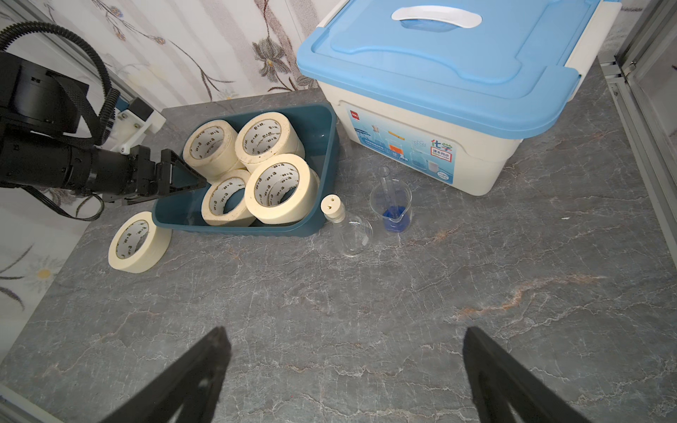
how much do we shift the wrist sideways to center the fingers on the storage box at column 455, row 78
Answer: 11.2 centimeters right, roughly.
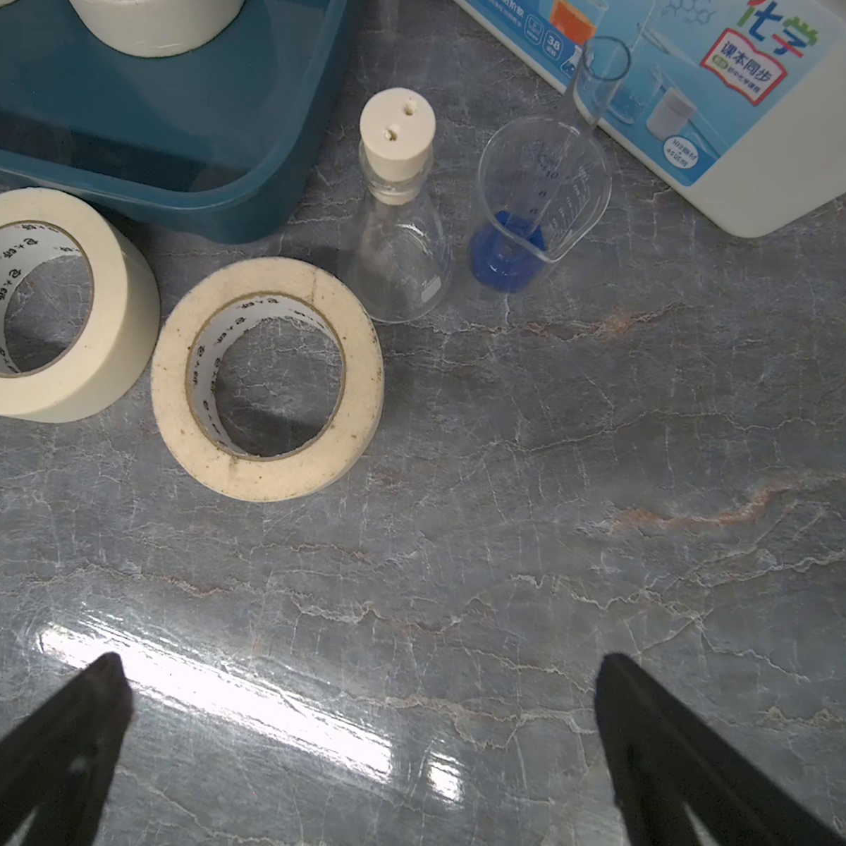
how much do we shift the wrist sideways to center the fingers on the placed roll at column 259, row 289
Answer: 5.3 centimeters left, roughly.
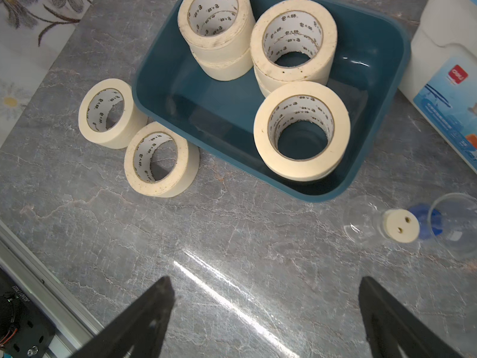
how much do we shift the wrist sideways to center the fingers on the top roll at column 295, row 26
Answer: 4.3 centimeters right, roughly.
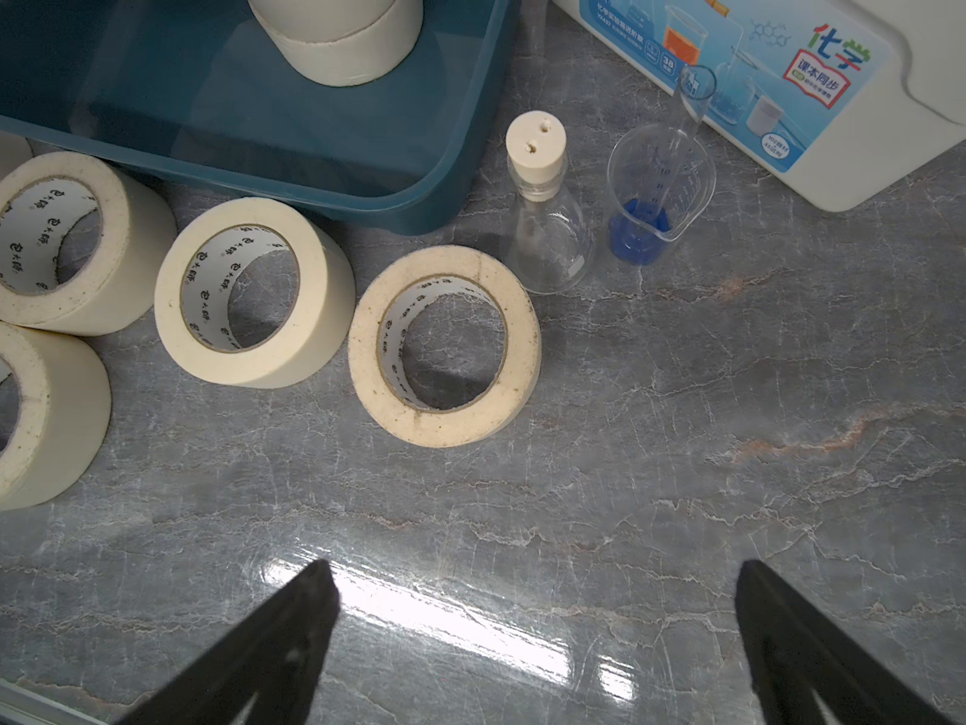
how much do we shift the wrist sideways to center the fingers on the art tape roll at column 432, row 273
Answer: 6.5 centimeters left, roughly.
